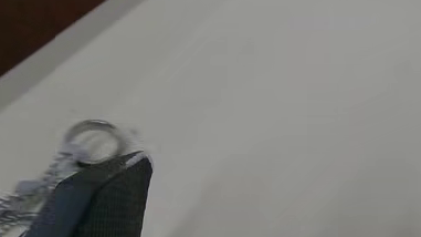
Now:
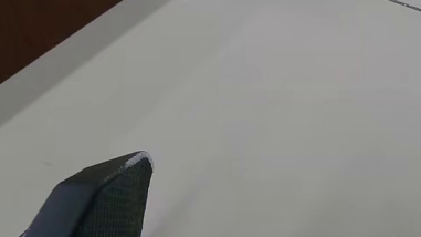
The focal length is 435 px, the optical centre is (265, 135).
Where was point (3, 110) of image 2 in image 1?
[30, 78]
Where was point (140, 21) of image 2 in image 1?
[145, 0]
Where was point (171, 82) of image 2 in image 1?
[173, 46]
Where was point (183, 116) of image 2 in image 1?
[184, 71]
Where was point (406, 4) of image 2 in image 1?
out of view
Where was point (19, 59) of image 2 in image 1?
[41, 37]
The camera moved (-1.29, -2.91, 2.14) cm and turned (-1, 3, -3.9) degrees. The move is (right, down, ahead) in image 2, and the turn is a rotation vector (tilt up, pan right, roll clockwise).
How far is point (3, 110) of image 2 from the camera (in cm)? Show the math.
Match in image 1: (30, 78)
Lens distortion: small
Without the rotation = (30, 78) rotated by (1, -3, 3.9) degrees = (4, 51)
Parallax in y = 51 - 110 = -59 px
Pixels from centre = 51 - 135 = -84 px
Depth = (focal length × move down - pixels from centre × move ahead) / parallax = (435 × (-2.91) - (-84) × 2.14) / (-59) = (-1265.85 - (-179.76)) / (-59) = -1086.09 / (-59) = 18.4 cm
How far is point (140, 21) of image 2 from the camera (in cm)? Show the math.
Match in image 1: (145, 0)
Lens distortion: small
Without the rotation = (145, 0) rotated by (1, -3, 3.9) degrees = (129, -19)
Parallax in y = -19 - 21 = -40 px
Pixels from centre = -19 - 135 = -154 px
Depth = (focal length × move down - pixels from centre × move ahead) / parallax = (435 × (-2.91) - (-154) × 2.14) / (-40) = (-1265.85 - (-329.56)) / (-40) = -936.29 / (-40) = 23.4 cm
